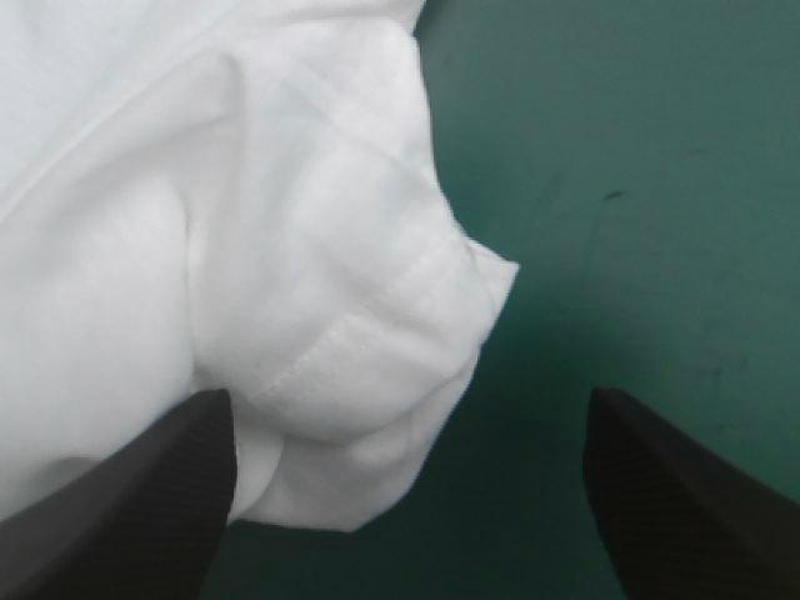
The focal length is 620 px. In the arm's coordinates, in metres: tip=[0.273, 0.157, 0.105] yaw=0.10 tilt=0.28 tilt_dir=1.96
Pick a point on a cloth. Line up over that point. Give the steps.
Cloth: pixel (226, 218)
Spot straight below the gripper: (408, 417)
Gap right in the picture ≈ -0.035 m
Gap up in the picture ≈ 0.042 m
Picture right, in the arm's axes = (cos(yaw), sin(yaw)) = (cos(0.10), sin(0.10)) = (0.995, 0.100)
Picture up, in the arm's axes = (-sin(yaw), cos(yaw)) = (-0.100, 0.995)
Move = gap right × picture right + gap up × picture up = -0.035 × (0.995, 0.100) + 0.042 × (-0.100, 0.995) = (-0.039, 0.038) m
Goal = tip + move = (0.273, 0.157) + (-0.039, 0.038) = (0.234, 0.195) m
Distance to move = √((-0.039)² + 0.038²) = 0.054 m
Lined up already (within 0.02 m)? 0.054 ≥ 0.02, so no
